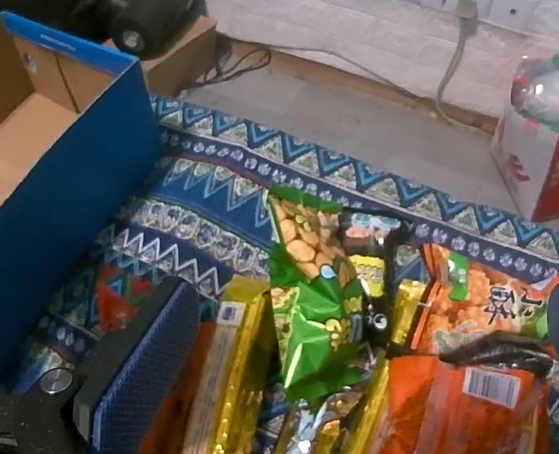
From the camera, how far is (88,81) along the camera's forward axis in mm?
406

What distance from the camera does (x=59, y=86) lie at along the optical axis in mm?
449

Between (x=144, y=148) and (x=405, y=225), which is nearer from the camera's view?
(x=405, y=225)

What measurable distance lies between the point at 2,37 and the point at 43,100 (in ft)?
0.298

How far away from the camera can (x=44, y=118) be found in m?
0.473

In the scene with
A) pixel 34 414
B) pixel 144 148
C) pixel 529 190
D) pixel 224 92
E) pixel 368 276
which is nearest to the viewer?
pixel 34 414

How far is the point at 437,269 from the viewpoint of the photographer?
295 mm

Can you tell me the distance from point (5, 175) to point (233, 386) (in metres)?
0.330

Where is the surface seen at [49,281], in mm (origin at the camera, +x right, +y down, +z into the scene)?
(-188, 49, 350)

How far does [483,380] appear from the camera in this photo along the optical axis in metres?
0.236

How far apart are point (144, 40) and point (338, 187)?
0.690 meters

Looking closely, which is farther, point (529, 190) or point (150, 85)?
point (150, 85)

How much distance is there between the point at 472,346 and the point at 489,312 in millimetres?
25

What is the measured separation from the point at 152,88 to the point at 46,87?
1.644 ft

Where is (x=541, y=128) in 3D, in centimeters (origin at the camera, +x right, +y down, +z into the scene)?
(39.1, -14.1, 61.7)

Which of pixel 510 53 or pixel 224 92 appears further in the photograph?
pixel 224 92

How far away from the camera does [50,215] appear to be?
0.322m

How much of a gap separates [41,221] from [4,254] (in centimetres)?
3.9

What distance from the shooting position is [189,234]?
14.64 inches

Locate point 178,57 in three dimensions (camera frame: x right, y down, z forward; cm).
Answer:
(-23.2, -35.8, 97.2)

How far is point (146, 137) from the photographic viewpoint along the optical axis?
1.308 feet

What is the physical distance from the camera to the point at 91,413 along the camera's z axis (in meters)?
0.075

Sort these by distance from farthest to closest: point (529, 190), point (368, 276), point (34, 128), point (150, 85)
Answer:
1. point (150, 85)
2. point (529, 190)
3. point (34, 128)
4. point (368, 276)
